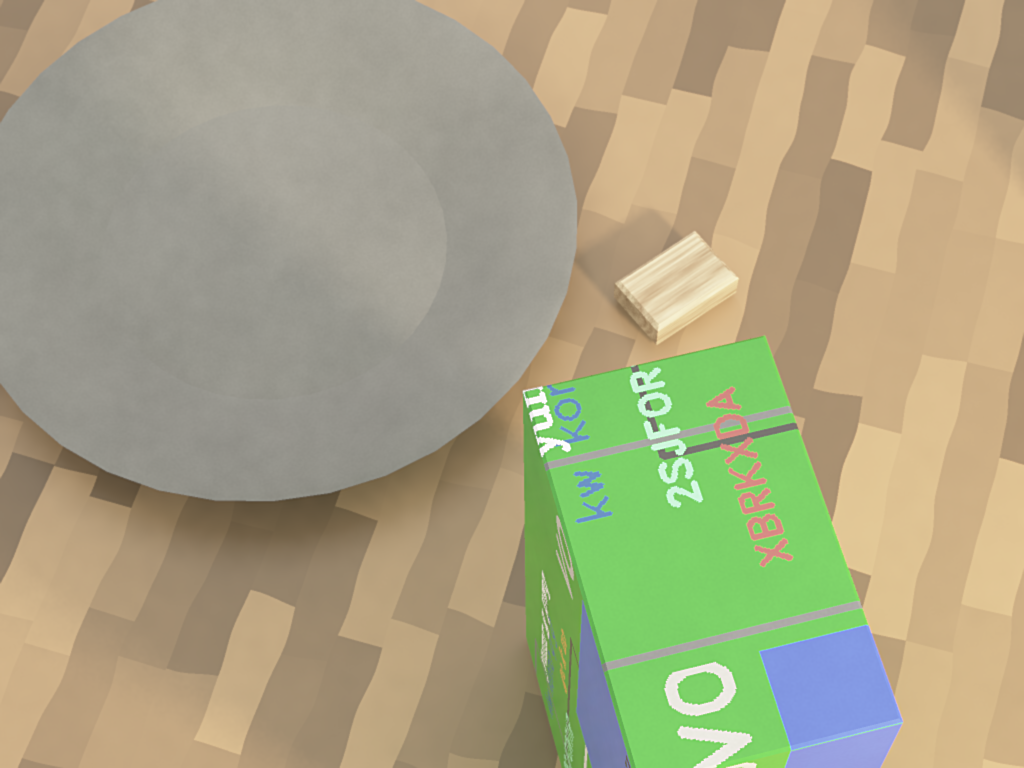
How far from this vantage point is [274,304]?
674 mm

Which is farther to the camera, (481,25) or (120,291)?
(481,25)

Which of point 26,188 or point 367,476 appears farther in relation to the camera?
point 26,188

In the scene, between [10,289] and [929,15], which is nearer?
[10,289]

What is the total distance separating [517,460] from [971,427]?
0.147 meters

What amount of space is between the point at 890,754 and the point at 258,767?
188 mm

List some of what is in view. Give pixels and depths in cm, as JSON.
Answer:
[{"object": "block", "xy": [675, 287], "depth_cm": 66.7}]

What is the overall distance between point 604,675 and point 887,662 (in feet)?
0.647

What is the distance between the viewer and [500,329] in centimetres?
65.6

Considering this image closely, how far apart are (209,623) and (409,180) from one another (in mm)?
170

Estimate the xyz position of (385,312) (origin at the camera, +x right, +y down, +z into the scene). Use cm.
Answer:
(-4.2, -2.4, 67.3)

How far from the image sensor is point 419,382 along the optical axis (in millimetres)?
653

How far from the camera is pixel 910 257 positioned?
2.247 ft

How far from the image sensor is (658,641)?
44.8 centimetres

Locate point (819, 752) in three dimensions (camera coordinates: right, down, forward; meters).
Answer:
(0.067, 0.081, 0.444)

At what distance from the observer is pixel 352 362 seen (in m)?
0.664

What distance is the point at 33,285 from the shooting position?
2.194 feet

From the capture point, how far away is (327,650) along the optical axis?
0.622 meters
